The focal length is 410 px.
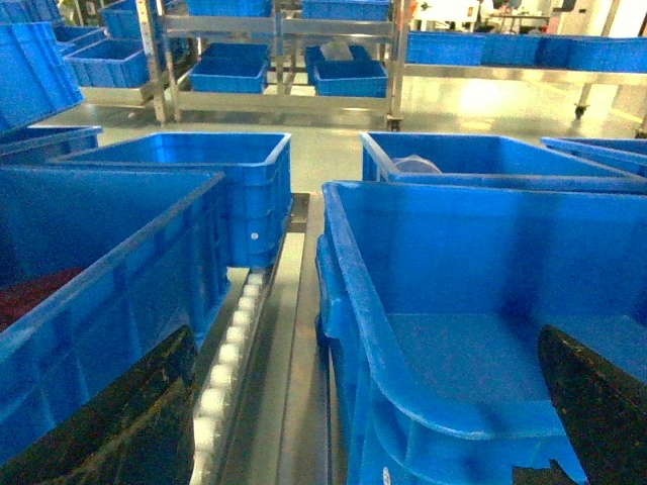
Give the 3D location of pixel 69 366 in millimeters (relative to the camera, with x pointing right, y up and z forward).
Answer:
(-151, -67, 232)

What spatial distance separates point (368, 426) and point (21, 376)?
6.60 inches

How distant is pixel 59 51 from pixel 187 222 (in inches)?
29.88

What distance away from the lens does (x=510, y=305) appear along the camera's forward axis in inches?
19.94

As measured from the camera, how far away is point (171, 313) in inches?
15.49

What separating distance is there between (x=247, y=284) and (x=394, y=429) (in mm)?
489

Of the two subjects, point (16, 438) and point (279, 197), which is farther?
point (279, 197)

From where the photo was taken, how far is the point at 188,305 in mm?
442

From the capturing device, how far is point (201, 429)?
1.192 ft

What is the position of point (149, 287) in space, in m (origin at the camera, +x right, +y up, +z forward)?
(-0.152, -0.031, 0.338)

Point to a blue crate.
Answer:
(202,171)

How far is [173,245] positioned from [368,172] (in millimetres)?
490

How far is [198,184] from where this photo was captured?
54.0cm

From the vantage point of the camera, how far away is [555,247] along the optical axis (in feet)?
1.567

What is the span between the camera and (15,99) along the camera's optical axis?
75.0 cm

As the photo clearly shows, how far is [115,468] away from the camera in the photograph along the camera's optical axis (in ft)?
0.219

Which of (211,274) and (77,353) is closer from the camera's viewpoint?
(77,353)
